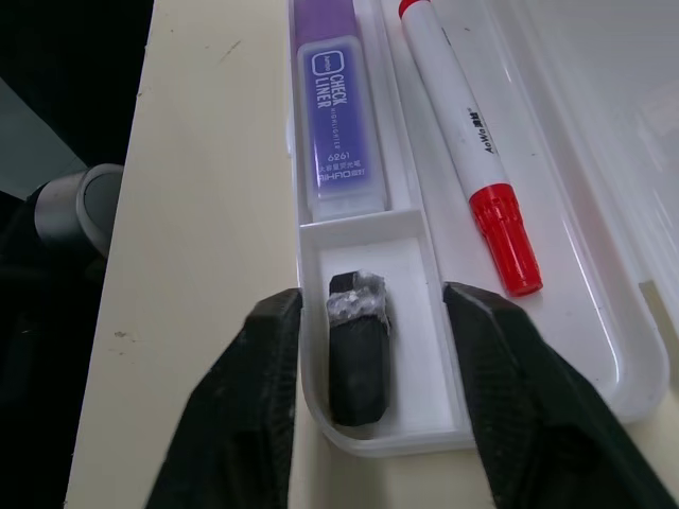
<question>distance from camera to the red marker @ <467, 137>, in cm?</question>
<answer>14.2</answer>
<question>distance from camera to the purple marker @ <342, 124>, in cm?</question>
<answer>14.3</answer>
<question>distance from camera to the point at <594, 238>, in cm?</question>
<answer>13.2</answer>
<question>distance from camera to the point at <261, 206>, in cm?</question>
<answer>15.5</answer>
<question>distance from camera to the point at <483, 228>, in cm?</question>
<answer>13.2</answer>
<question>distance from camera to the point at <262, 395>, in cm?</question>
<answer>6.7</answer>
